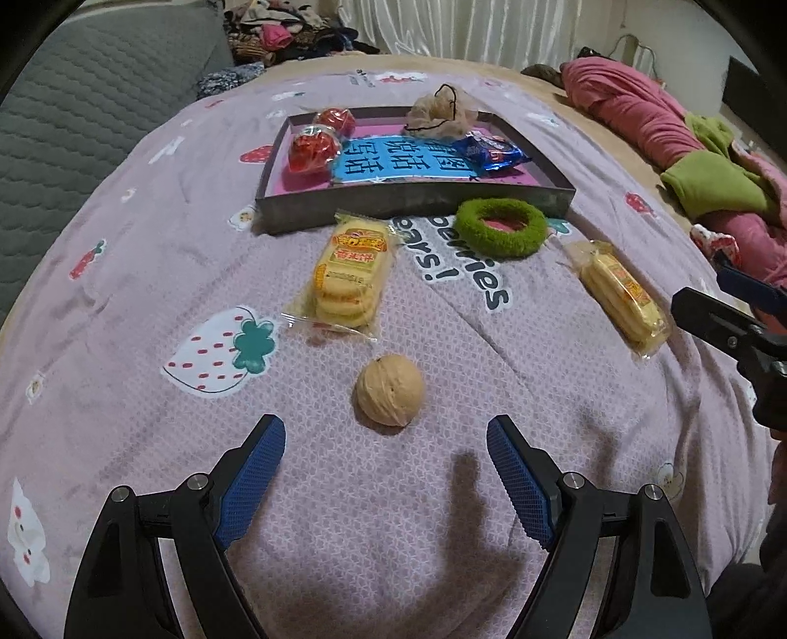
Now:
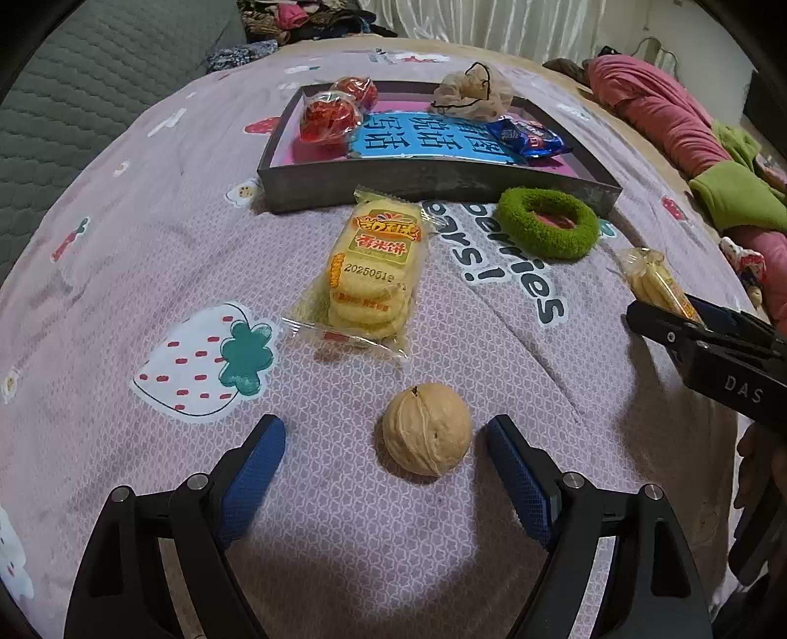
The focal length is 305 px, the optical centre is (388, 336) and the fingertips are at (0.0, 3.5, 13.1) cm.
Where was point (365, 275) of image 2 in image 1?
[342, 278]
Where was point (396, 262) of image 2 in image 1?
[366, 268]
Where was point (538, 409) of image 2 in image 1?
[484, 375]
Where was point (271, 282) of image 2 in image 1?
[271, 290]
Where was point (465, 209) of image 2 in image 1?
[429, 222]
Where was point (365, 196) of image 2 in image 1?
[343, 218]
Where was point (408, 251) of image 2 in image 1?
[375, 260]
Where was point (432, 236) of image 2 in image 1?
[399, 246]
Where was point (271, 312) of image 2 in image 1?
[272, 312]
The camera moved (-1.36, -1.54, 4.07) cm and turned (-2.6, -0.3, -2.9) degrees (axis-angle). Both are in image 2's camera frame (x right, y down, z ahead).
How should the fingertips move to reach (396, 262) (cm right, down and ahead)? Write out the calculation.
Same point in image 1: (366, 268)
Lens distortion: small
With the camera's turn undone = (366, 268) rotated by (2.6, 0.3, 2.9) degrees = (371, 252)
Disparity in x = 371 - 396 = -25 px
Pixels from centre = 371 - 388 = -17 px
Depth = (focal length · move right - pixels from centre · move ahead) / disparity = (305 · (-1.36) - (-17) · 4.07) / (-25) = (-414.8 - (-69.19)) / (-25) = -345.61 / (-25) = 13.8 cm
Right of the camera = (x - centre x) · depth / focal length = (396 - 388) · 13.8 / 305 = 0.4 cm
Down from the camera = (y - centre y) · depth / focal length = (262 - 336) · 13.8 / 305 = -3.3 cm
From the fingertips = (right, down, depth) - fingertips = (0.4, -3.3, 13.8) - (0.0, 3.5, 13.1) = (0.4, -6.8, 0.7) cm
If I closed now, would that point be between the fingertips? no
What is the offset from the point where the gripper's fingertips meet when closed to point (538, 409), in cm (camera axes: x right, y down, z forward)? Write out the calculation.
Same point in image 1: (484, 375)
Lens distortion: too large to triangulate
Estimated depth ≈ 11.9 cm
Right of the camera ≈ 6.6 cm
Down from the camera ≈ 3.2 cm
From the fingertips = (right, down, depth) - fingertips = (6.6, 3.2, 11.9) - (0.0, 3.5, 13.1) = (6.6, -0.3, -1.2) cm
If I closed now, would that point be between the fingertips? no
